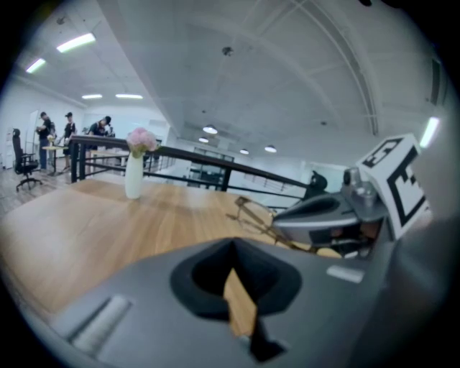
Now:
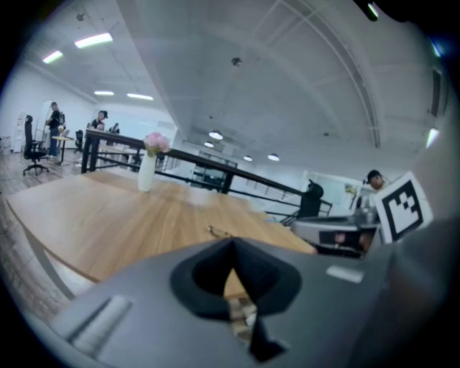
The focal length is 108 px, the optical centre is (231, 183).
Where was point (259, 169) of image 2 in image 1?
[257, 161]
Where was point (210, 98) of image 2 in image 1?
[202, 92]
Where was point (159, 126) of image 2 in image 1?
[150, 124]
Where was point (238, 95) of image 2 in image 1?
[231, 87]
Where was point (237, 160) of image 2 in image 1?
[233, 154]
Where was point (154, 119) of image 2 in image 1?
[145, 118]
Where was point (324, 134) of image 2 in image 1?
[321, 123]
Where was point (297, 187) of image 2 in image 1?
[296, 178]
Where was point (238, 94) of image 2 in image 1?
[230, 86]
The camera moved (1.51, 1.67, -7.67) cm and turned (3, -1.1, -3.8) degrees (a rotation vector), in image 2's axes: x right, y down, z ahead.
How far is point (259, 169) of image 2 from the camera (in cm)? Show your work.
In image 1: (257, 161)
Lens distortion: small
Corrected for the turn = (257, 161) rotated by (-3, 1.1, 3.8) degrees = (260, 169)
Disparity in x = 260 - 259 = 1 px, too small to triangulate
Depth by eye ~ 716.0 cm
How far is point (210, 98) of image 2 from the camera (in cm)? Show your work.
In image 1: (202, 92)
Lens distortion: too large to triangulate
Depth by eye ~ 316.1 cm
